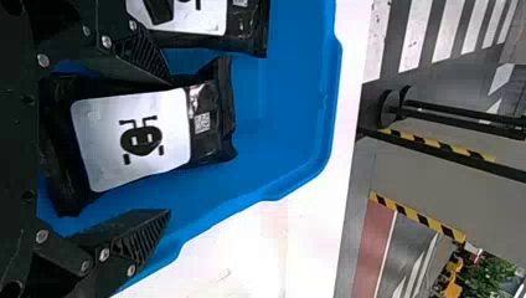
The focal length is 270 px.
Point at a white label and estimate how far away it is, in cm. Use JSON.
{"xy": [132, 127], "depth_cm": 16.5}
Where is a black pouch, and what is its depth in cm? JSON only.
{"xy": [66, 90], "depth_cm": 14.6}
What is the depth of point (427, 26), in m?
2.33
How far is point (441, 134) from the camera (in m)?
2.17
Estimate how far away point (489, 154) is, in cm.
186.1
